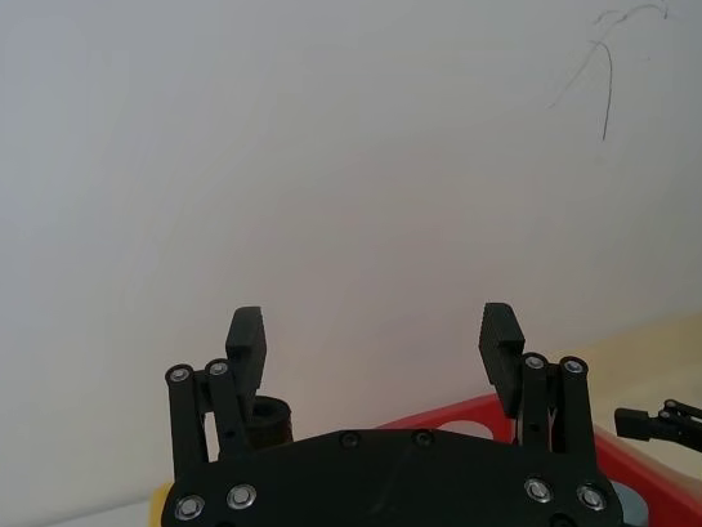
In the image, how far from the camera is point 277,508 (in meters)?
0.10

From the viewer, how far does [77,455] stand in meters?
0.46

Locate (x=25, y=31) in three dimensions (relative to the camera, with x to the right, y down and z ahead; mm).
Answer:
(-237, -168, 373)

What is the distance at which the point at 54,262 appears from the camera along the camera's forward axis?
1.398 feet

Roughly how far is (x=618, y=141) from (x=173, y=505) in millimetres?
598

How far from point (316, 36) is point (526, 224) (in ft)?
0.97

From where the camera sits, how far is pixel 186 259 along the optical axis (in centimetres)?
46.2

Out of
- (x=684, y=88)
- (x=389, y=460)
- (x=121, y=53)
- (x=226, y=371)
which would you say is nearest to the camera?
(x=389, y=460)

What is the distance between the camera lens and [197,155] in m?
0.43

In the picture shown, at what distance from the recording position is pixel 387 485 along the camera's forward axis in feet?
0.34

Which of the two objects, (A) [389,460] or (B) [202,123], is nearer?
(A) [389,460]

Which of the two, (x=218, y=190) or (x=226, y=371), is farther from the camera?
(x=218, y=190)

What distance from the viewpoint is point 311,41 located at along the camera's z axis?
1.418 ft

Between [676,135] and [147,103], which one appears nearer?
[147,103]

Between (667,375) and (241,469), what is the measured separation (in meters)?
0.70

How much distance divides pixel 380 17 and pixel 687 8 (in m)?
0.35

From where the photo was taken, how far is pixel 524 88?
50.6 centimetres

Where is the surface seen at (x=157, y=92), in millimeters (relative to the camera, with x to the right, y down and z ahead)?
(-154, -137, 409)

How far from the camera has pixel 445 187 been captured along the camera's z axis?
1.690ft

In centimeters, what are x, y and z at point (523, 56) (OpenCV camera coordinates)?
(16.8, -20.2, 49.5)

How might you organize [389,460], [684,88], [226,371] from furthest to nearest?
[684,88] > [226,371] > [389,460]

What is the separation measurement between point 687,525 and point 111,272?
47.2 cm

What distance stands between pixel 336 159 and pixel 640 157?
36.4 centimetres
